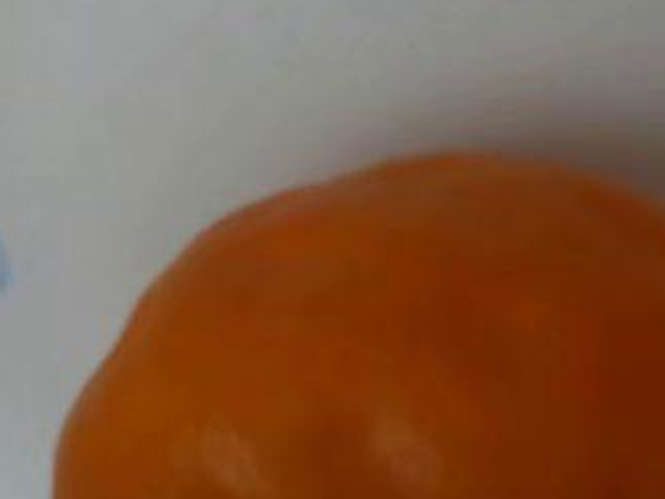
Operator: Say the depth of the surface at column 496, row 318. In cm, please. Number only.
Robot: 9.0
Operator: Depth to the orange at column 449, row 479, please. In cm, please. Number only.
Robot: 8.5
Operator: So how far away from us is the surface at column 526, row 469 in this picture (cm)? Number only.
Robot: 8.5
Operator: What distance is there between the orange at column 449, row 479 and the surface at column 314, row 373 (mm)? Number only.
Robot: 13
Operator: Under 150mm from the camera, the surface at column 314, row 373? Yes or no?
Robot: yes
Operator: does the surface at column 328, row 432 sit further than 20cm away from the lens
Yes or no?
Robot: no
